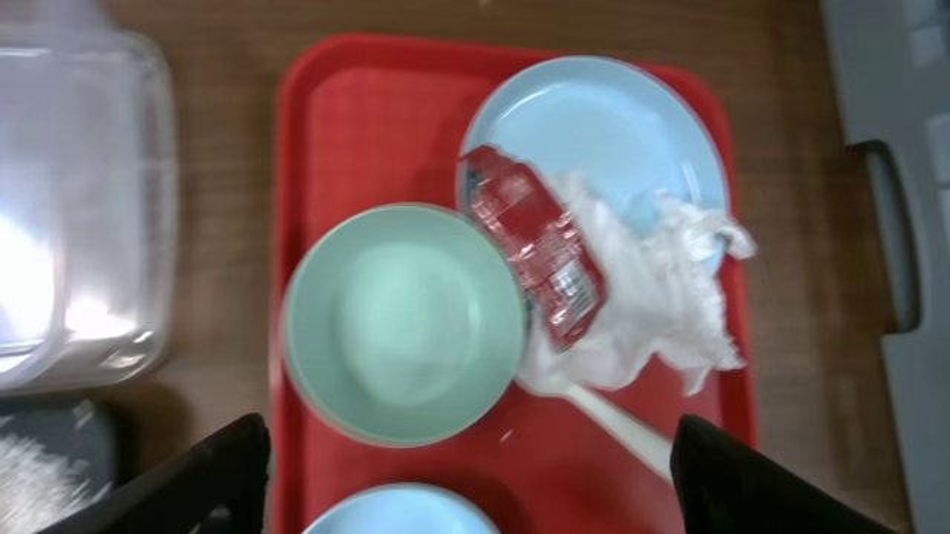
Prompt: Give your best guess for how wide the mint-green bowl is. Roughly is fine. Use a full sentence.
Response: The width of the mint-green bowl is 12 cm.

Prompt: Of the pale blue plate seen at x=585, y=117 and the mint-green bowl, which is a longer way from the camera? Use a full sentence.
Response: Measured from the camera, the farther of the pale blue plate seen at x=585, y=117 and the mint-green bowl is the pale blue plate.

